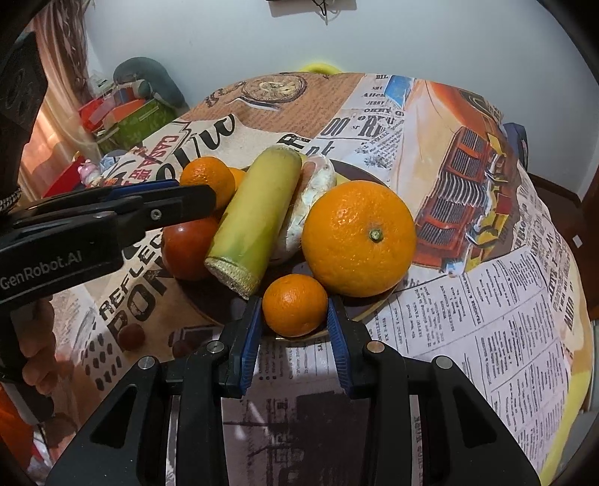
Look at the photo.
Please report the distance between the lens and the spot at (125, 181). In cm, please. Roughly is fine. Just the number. 29
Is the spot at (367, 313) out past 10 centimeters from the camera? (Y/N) Y
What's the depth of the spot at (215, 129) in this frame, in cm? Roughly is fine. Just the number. 31
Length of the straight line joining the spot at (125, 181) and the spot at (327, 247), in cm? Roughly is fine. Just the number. 35
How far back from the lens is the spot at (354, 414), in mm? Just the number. 103
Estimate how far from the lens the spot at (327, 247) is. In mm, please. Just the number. 114
